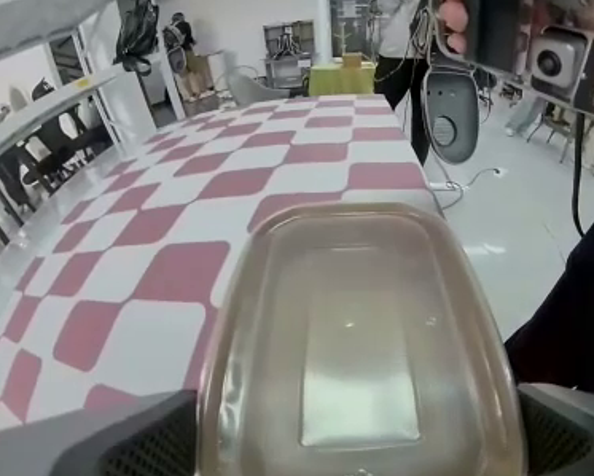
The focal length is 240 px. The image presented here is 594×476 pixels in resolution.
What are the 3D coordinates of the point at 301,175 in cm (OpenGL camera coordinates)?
(0.4, 7.6, -29.9)

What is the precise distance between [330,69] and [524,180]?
1.928 metres

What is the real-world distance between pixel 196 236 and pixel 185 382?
147mm

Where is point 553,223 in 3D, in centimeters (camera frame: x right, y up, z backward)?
(182.1, 18.8, -111.6)

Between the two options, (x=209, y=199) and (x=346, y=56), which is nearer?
(x=209, y=199)

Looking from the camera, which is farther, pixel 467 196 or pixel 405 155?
pixel 467 196

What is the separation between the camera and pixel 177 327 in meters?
0.175

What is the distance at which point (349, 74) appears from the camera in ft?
5.276

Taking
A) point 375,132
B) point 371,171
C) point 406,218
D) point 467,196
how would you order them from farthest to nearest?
point 467,196 > point 375,132 > point 371,171 > point 406,218

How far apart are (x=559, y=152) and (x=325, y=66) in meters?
3.201

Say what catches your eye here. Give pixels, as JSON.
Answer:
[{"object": "container", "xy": [360, 366]}]

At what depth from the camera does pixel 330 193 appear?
258 millimetres

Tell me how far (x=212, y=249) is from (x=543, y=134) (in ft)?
15.381

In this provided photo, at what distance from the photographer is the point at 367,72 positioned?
1567mm

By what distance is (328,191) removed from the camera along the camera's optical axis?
26.1 cm

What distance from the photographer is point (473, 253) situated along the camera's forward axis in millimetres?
1096

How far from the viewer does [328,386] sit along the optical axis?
0.093 m

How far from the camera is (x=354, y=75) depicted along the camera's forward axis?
1604 mm
